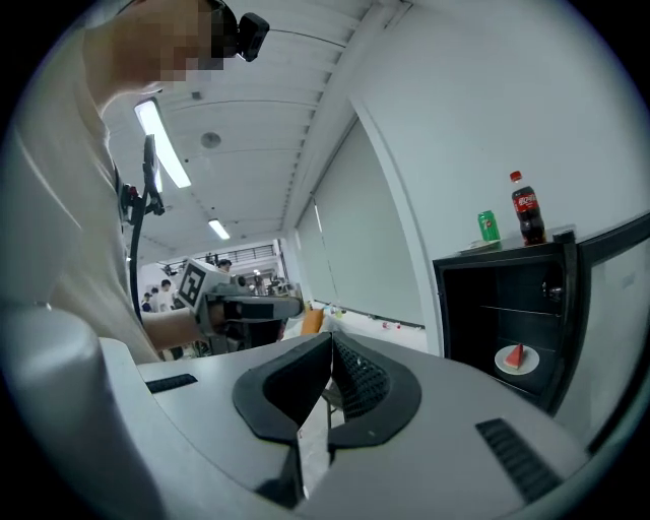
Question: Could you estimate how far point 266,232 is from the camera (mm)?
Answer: 4303 millimeters

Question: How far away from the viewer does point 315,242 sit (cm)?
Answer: 289.4 centimeters

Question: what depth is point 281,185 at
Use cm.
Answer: 268.9 centimeters

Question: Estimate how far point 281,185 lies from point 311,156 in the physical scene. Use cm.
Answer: 105.6 centimeters

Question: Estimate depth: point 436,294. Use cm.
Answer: 79.3 centimeters

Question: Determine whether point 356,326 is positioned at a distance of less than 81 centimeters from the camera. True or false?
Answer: False

